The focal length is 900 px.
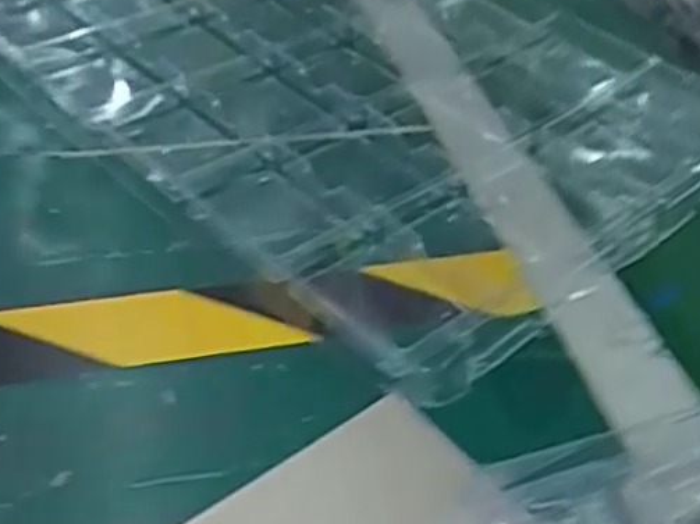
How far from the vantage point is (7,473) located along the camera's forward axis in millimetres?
303

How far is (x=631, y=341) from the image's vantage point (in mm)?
381

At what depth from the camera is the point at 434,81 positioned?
532 millimetres

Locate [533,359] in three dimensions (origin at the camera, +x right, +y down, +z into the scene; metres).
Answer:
(0.074, 0.039, 0.363)

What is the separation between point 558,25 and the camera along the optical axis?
591 millimetres

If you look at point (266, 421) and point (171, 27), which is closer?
point (266, 421)

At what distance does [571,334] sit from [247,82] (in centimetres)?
22.7

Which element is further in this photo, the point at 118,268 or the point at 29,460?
the point at 118,268

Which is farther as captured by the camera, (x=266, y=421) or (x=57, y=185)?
(x=57, y=185)

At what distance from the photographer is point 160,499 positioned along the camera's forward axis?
30.1 centimetres

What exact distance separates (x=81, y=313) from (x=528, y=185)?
236 mm

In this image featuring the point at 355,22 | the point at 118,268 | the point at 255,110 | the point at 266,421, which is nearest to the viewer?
the point at 266,421

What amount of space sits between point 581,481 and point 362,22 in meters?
0.349

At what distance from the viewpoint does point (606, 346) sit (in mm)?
379

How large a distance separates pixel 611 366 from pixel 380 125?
18.5 cm

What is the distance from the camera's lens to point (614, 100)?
0.531 m

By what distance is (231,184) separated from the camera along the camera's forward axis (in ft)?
1.388

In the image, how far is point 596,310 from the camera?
15.27 inches

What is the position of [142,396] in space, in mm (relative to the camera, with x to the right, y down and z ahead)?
(-77, 50, 334)

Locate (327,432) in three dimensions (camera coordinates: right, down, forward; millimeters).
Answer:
(-8, 62, 328)

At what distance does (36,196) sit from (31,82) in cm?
10.6

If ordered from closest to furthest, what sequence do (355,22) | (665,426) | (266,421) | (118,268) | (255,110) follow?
(665,426), (266,421), (118,268), (255,110), (355,22)

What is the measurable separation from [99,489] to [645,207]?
282mm
